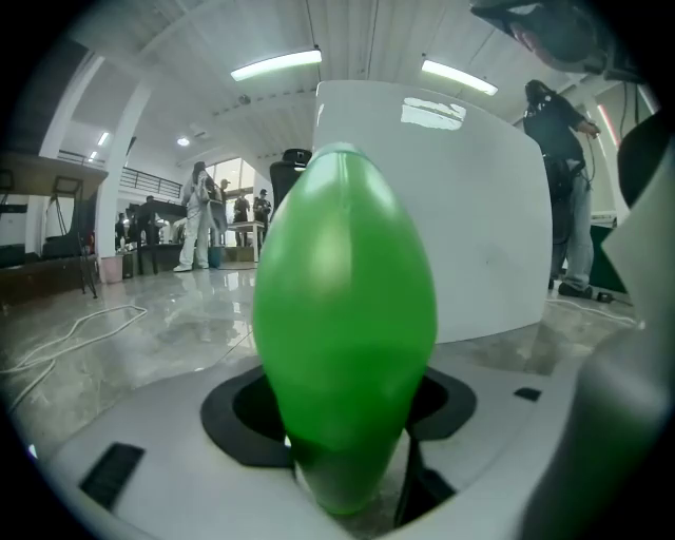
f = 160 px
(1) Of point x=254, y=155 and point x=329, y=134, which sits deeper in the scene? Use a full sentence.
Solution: Of point x=254, y=155 and point x=329, y=134, the one farther from the camera is point x=254, y=155.
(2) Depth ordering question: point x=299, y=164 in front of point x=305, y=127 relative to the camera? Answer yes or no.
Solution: yes
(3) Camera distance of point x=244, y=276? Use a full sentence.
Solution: The depth of point x=244, y=276 is 4.0 feet.
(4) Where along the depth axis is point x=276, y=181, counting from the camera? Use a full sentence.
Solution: Seen from the camera, point x=276, y=181 lies at a depth of 4.2 feet.
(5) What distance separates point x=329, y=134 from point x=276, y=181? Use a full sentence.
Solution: The vector from point x=329, y=134 to point x=276, y=181 has a length of 4.3 feet.
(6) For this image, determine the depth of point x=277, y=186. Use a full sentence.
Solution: The distance from the camera to point x=277, y=186 comes out to 4.2 feet.
